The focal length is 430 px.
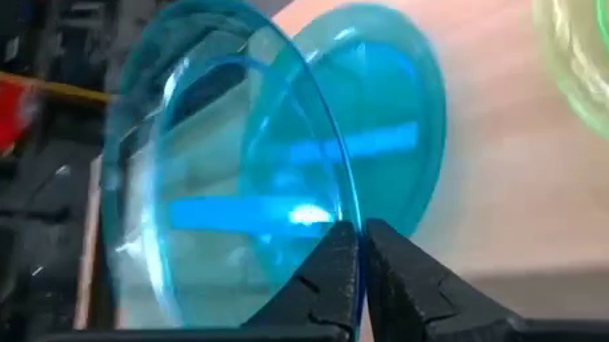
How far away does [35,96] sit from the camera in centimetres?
211.9

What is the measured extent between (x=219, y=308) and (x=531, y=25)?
6.48 inches

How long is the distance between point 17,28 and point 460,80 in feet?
7.776

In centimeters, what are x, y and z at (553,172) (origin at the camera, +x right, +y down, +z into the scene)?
(9.4, 0.0, 16.0)

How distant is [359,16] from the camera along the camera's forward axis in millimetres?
241

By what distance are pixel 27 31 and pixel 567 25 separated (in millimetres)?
2420

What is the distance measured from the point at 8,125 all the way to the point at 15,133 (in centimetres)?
4.8

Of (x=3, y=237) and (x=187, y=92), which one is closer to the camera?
(x=187, y=92)

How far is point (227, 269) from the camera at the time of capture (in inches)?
5.98

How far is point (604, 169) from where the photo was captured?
146 mm

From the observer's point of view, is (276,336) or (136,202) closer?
(276,336)

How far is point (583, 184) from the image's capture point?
0.495ft

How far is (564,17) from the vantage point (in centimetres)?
16.3

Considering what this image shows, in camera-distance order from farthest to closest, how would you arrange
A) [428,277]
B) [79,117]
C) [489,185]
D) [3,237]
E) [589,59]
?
[79,117], [3,237], [489,185], [589,59], [428,277]

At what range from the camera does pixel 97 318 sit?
1.993 ft

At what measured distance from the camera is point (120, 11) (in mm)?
3437

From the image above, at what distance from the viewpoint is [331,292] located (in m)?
0.068

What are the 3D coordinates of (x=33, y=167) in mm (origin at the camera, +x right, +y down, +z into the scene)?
(-2015, -31, 3278)

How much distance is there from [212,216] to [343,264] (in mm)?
90

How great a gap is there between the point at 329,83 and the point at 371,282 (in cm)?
17.6

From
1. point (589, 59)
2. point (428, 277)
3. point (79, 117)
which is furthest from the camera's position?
point (79, 117)

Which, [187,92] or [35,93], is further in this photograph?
[35,93]

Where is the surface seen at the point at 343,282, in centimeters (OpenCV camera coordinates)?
(0.6, 1.8, 7.2)
